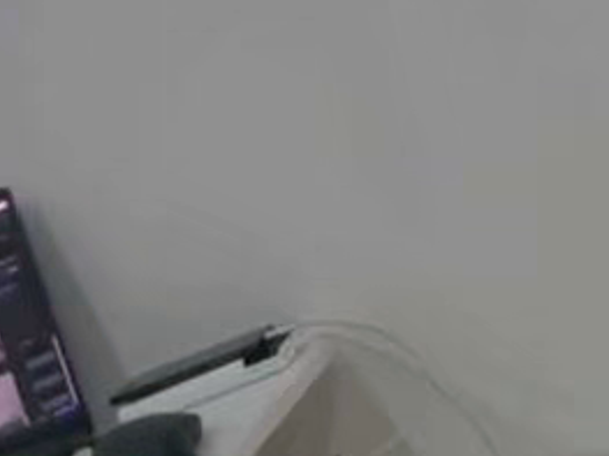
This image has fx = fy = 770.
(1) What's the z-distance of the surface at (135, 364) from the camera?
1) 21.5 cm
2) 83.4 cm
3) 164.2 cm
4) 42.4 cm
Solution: 2
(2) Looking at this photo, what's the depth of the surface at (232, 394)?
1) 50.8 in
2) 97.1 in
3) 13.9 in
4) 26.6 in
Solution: 4
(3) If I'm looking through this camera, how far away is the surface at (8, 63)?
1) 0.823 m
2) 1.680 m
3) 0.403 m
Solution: 1
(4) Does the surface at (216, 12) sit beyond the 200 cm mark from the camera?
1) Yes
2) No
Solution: 2
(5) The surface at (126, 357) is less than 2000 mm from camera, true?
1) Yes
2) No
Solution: 1
